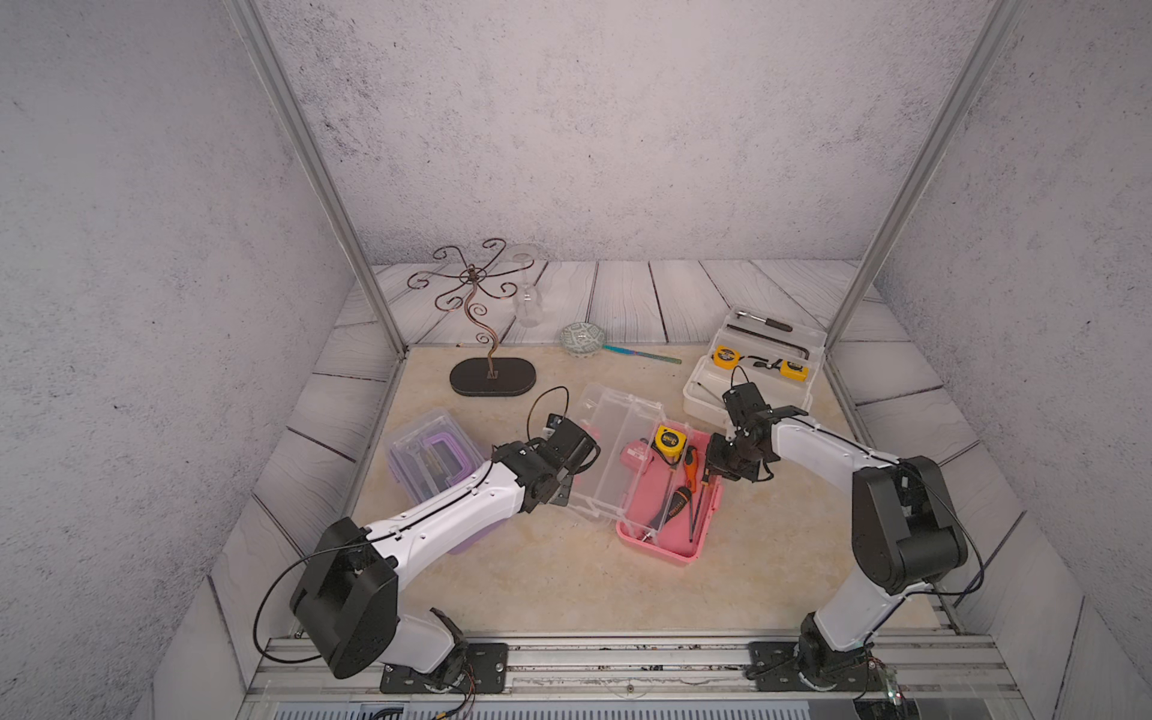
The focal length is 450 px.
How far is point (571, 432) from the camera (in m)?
0.659
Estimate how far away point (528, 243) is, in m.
1.044
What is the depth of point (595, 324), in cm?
122.2
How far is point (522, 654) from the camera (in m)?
0.769
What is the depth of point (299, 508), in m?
0.846
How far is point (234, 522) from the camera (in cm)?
69.0
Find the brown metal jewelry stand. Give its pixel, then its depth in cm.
(492, 376), 114.4 cm
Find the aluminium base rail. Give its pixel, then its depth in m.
(966, 675), 0.734 m
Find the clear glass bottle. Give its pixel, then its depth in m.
(528, 304), 1.070 m
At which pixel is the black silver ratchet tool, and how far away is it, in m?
(739, 313), 1.138 m
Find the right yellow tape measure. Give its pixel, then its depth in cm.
(801, 375), 103.9 cm
